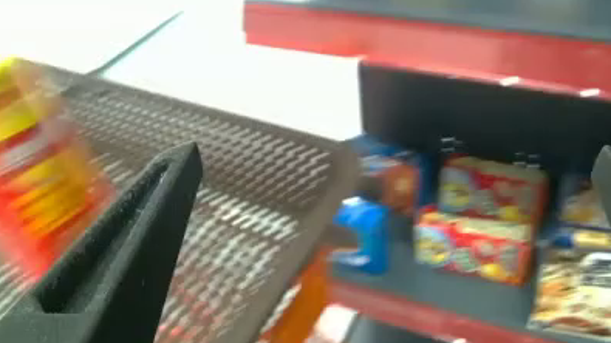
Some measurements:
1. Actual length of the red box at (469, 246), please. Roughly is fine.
Around 15 centimetres long.
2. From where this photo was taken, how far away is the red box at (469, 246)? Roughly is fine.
69 centimetres.
